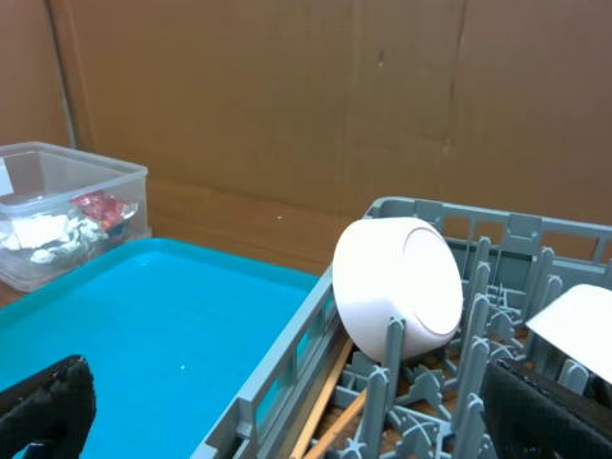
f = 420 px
From where the camera sits, does the point at x=298, y=431 lie nearer than the point at x=311, y=262?
Options: No | Yes
Yes
Which is the far one, the point at x=7, y=221 or the point at x=431, y=59?
Options: the point at x=7, y=221 | the point at x=431, y=59
the point at x=431, y=59
What's the camera depth reading for the point at x=22, y=258?
Options: 17 inches | 35 inches
17 inches
